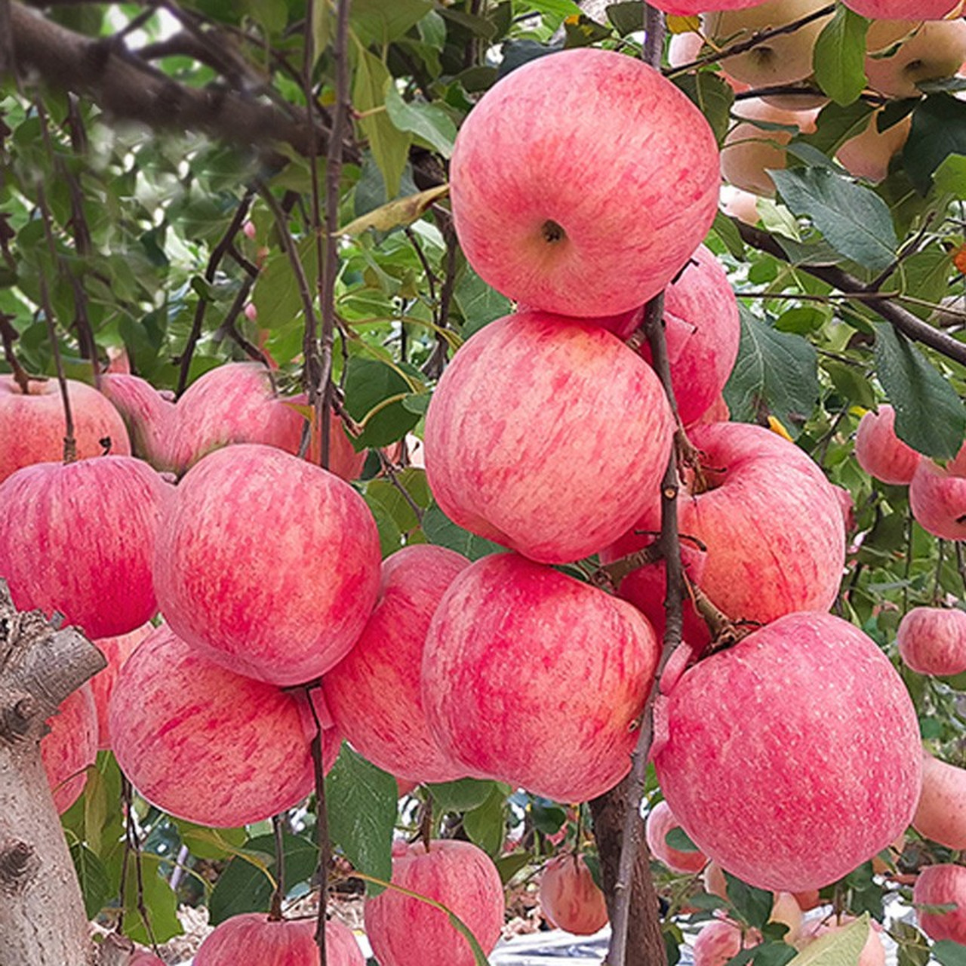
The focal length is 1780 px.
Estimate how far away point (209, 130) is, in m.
0.36
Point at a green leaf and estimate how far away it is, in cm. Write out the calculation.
Pixel: (362, 811)
Endpoints: (345, 744), (379, 890)
Size in the image = √((379 − 345)² + (890 − 744)²) = 150 px
True size ≈ 6.5 cm
Distance from the camera = focal length × true size / size in the image = 1780 × 6.5 / 150 = 77.1 cm
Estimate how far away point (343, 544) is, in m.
0.60
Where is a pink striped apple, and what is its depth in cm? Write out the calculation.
Pixel: (578, 181)
Endpoints: (469, 262), (693, 106)
Size in the image = √((693 − 469)² + (262 − 106)²) = 273 px
True size ≈ 8.4 cm
Distance from the camera = focal length × true size / size in the image = 1780 × 8.4 / 273 = 54.8 cm
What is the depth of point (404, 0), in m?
0.50
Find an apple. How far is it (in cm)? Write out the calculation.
Pixel: (791, 752)
Endpoints: (731, 870), (855, 627)
Size in the image = √((855 − 731)² + (870 − 627)²) = 273 px
True size ≈ 8.5 cm
Distance from the camera = focal length × true size / size in the image = 1780 × 8.5 / 273 = 55.4 cm
